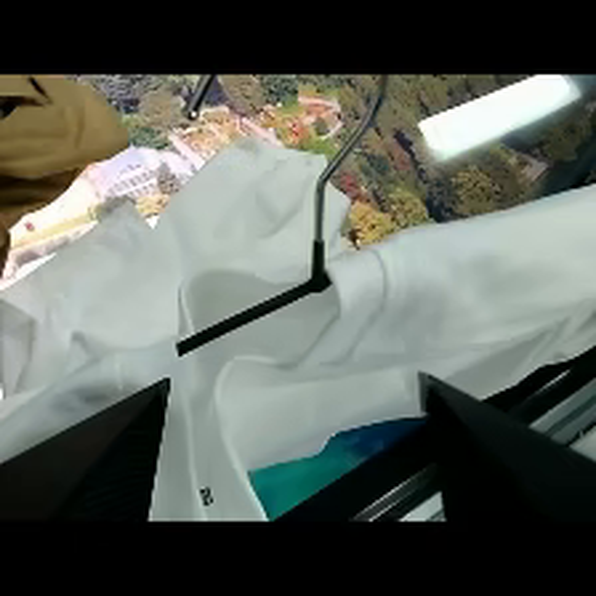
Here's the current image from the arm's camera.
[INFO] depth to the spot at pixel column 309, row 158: 0.67 m
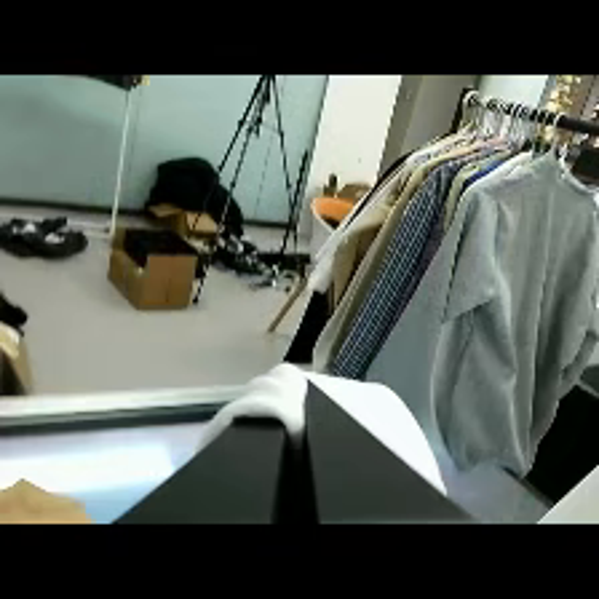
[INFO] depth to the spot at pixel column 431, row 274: 1.12 m
